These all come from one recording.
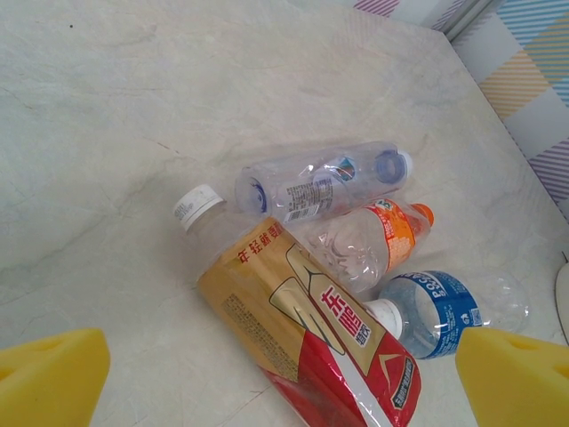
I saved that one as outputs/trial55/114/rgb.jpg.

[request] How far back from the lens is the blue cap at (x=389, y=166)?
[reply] Approx. 33.2 centimetres
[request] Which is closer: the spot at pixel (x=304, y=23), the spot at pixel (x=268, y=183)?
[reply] The spot at pixel (x=268, y=183)
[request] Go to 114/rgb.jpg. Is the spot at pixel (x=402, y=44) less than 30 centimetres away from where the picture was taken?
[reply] No
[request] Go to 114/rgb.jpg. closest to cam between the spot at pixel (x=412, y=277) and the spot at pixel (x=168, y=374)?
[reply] The spot at pixel (x=168, y=374)
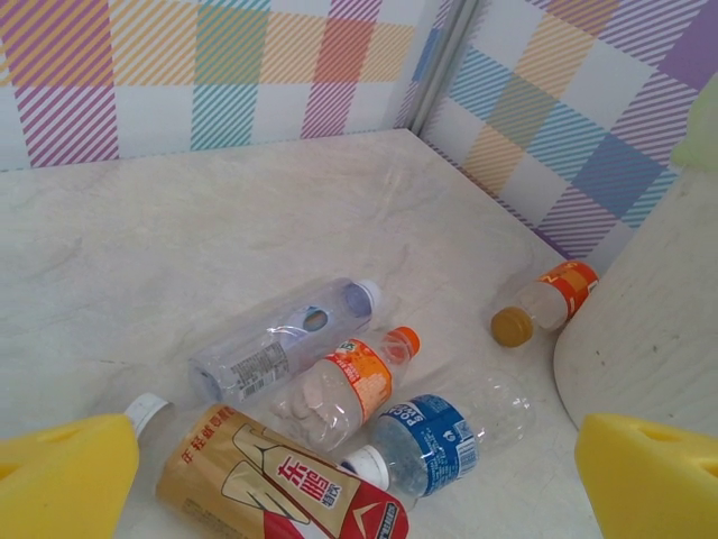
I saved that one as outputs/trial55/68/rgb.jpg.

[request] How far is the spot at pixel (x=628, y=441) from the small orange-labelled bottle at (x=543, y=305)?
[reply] Approx. 43.5 centimetres
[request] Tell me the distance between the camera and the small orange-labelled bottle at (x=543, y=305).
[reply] Approx. 48.2 centimetres
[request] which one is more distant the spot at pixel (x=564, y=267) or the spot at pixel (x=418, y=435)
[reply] The spot at pixel (x=564, y=267)
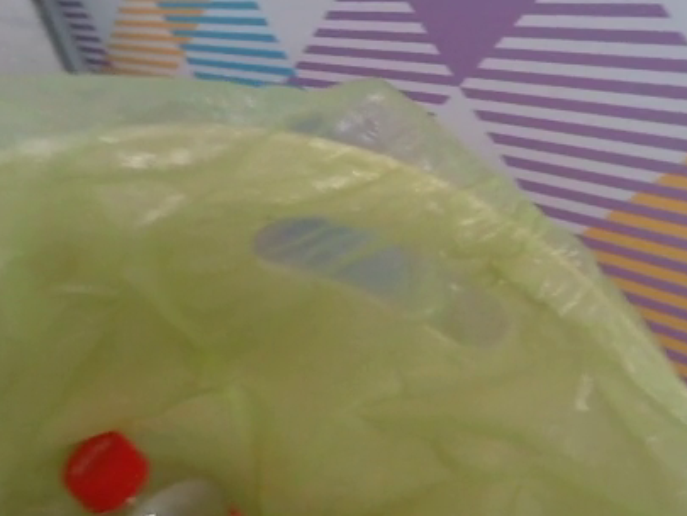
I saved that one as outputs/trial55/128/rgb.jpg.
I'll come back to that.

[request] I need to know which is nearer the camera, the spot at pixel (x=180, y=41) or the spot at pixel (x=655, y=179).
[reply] The spot at pixel (x=655, y=179)
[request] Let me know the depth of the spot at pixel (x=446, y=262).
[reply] Approx. 18.6 centimetres
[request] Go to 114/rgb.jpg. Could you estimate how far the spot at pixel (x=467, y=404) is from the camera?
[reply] Approx. 29.2 centimetres
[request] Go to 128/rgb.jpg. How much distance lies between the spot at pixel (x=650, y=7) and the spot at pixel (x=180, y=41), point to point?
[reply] Approx. 33.5 centimetres
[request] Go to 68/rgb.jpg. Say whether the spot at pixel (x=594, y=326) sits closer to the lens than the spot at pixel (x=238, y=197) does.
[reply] Yes
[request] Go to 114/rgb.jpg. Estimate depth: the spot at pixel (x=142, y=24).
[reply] Approx. 32.2 centimetres
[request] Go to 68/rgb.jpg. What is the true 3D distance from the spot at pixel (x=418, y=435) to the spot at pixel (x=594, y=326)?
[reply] Approx. 21.6 centimetres
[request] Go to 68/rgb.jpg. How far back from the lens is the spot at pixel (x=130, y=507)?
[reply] Approx. 27.0 centimetres
